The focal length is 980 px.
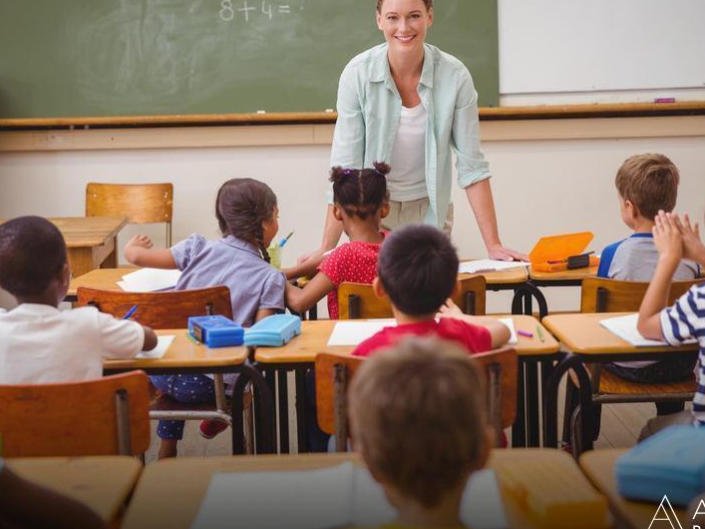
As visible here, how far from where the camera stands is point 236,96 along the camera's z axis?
5.44 m

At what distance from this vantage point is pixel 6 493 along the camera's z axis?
141 cm

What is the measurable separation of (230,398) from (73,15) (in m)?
3.25

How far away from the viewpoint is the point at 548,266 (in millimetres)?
3490

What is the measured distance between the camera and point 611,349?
237 cm

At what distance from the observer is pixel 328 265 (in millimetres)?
3097

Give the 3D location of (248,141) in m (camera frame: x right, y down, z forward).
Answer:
(-0.58, -0.69, 5.50)

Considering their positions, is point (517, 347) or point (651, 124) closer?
point (517, 347)

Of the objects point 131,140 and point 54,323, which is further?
point 131,140

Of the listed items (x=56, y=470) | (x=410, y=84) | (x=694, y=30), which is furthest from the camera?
(x=694, y=30)

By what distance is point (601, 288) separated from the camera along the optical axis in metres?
2.97

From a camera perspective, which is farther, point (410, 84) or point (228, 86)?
point (228, 86)

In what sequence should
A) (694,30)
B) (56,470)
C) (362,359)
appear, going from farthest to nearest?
(694,30) > (362,359) > (56,470)

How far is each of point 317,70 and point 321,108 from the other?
0.21 meters

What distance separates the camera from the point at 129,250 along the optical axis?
10.7 feet

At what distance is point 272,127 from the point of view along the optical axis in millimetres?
5479

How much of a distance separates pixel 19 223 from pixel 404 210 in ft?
6.05

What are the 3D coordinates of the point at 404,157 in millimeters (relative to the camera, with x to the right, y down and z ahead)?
(205, -423, 3851)

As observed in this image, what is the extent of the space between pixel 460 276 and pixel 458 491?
5.82ft

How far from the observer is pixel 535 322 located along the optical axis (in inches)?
103

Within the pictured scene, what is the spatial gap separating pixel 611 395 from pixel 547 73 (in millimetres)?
2961

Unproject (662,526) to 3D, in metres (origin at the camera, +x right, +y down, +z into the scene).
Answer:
(0.45, 0.38, 1.42)

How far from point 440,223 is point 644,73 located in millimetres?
2168
